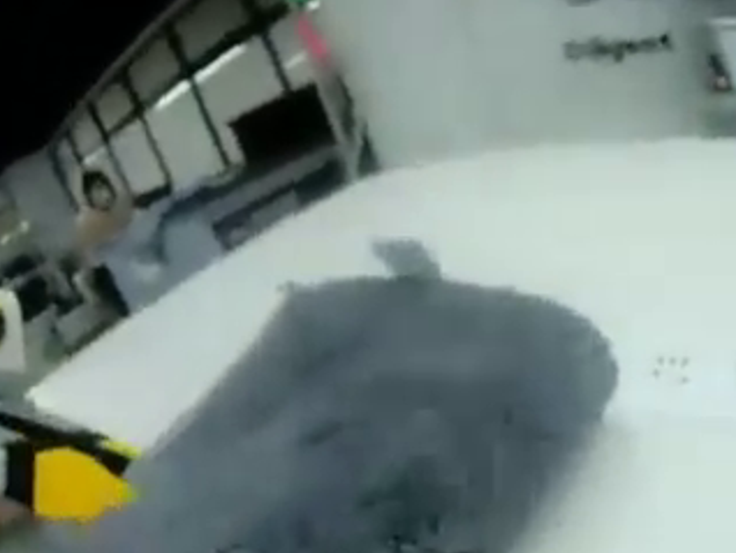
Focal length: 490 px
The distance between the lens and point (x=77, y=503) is 0.17 metres.
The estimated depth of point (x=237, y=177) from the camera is 2.62 metres.
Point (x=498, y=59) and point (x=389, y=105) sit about 0.69 metres from each other.
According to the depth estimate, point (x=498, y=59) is 2.29 metres from the camera.
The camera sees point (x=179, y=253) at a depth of 2.22 metres.
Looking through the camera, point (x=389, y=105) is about 2.69 metres away.
